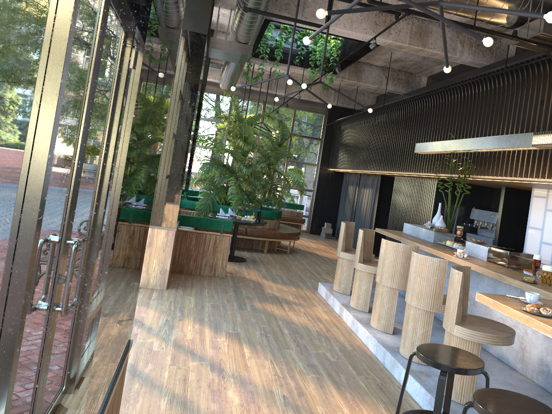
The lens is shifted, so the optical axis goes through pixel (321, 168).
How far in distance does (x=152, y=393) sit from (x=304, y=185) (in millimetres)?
11590

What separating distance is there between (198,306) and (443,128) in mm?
4792

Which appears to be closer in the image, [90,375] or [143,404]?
[90,375]

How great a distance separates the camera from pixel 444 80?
9362mm

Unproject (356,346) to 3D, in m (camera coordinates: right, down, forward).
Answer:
(0.37, 1.85, 4.97)

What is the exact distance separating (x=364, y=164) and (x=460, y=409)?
27.5 feet

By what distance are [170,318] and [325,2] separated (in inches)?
194

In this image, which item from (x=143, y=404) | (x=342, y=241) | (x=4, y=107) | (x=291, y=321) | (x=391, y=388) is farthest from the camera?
(x=342, y=241)

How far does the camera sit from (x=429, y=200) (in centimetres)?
916

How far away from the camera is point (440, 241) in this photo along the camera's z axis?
6.33 m

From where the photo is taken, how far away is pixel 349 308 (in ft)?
19.4

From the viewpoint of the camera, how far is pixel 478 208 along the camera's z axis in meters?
9.21

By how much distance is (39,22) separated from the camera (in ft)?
3.93

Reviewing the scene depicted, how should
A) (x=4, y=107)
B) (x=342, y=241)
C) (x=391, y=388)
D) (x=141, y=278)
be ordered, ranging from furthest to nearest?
(x=342, y=241)
(x=141, y=278)
(x=391, y=388)
(x=4, y=107)

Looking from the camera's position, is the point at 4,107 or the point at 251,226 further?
the point at 251,226

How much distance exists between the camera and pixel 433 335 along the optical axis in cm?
529

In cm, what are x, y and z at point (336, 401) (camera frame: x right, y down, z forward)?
(12, 178, 366)

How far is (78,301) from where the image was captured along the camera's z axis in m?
1.23

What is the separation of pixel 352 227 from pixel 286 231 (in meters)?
3.40

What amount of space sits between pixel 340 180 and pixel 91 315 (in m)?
13.7

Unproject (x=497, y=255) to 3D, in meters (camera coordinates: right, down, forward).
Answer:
(1.87, 0.93, 5.09)

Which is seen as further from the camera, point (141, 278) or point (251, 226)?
point (251, 226)

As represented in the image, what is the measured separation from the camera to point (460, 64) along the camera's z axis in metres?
9.78
